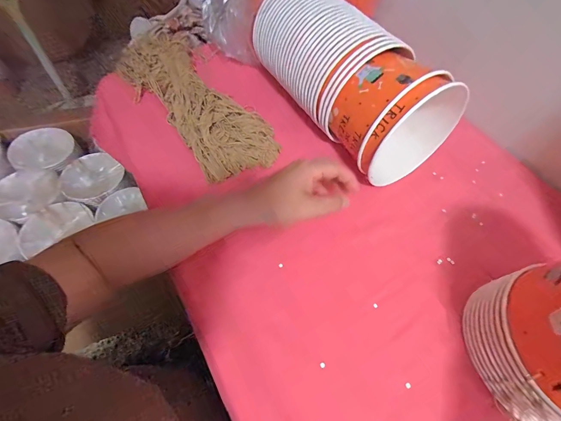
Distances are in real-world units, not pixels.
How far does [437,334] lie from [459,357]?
0.100ft

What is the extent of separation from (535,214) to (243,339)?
1.557ft

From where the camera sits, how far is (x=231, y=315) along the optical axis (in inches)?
13.60

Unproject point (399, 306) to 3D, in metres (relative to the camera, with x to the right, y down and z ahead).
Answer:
(0.151, 0.121, 0.361)

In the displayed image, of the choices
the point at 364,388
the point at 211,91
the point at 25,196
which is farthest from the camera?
the point at 25,196

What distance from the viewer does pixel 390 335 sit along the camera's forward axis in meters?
0.342

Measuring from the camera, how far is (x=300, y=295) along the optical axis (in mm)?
354

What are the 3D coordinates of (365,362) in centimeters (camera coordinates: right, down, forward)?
(9.6, 17.2, 32.4)

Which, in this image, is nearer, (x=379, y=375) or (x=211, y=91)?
(x=379, y=375)

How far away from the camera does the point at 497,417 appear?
298mm

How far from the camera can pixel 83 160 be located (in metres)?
0.834

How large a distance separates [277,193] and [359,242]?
14.6 cm

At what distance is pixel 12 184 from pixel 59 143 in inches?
11.49

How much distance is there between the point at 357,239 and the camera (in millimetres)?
393

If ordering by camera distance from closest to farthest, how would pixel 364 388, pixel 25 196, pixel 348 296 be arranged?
pixel 364 388 → pixel 348 296 → pixel 25 196

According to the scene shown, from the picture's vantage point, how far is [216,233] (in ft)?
1.151

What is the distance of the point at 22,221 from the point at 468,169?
101.0cm

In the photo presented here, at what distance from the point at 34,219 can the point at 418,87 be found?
904 mm

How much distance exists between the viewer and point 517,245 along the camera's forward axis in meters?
0.404

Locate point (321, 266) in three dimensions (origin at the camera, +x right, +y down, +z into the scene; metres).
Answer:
(0.052, 0.071, 0.366)

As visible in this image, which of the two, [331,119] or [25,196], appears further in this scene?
[25,196]

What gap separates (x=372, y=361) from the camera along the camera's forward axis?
0.325 meters

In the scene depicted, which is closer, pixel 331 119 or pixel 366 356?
pixel 366 356
